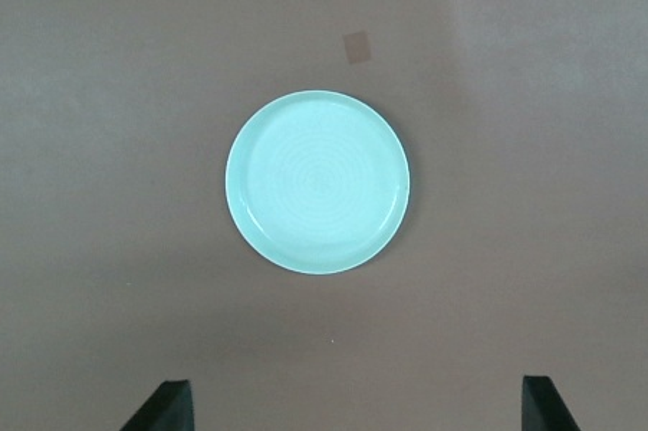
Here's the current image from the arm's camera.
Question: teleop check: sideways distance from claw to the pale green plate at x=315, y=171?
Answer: Left: 7.2 cm.

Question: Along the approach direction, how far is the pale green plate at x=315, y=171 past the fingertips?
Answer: About 41.3 cm.

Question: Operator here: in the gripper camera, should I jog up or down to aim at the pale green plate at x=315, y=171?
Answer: Up.

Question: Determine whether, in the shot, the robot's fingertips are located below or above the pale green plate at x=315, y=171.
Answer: Below.

